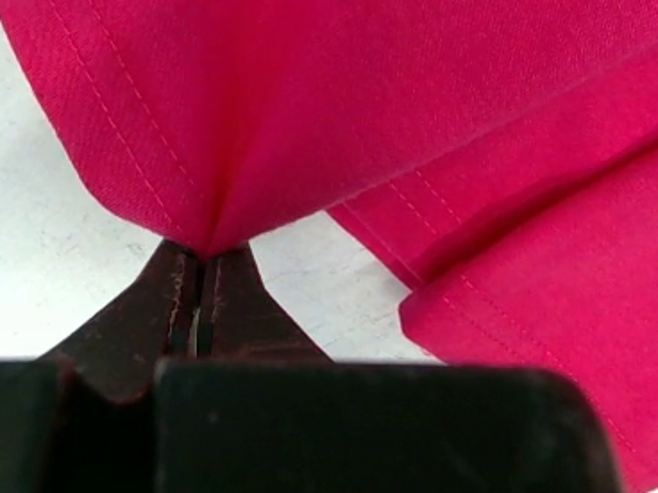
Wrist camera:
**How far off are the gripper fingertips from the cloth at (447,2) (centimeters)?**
6.8 centimeters

